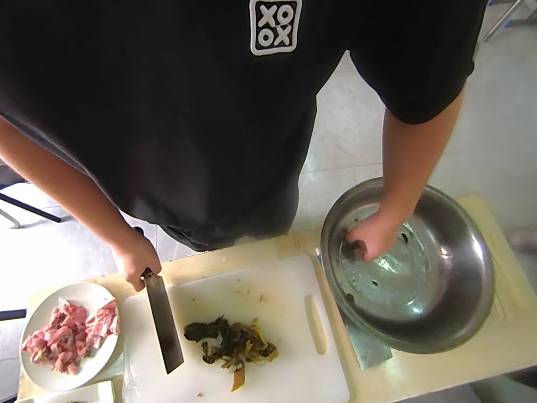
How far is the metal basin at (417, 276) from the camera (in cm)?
53.8
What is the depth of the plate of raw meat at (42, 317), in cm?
52.5
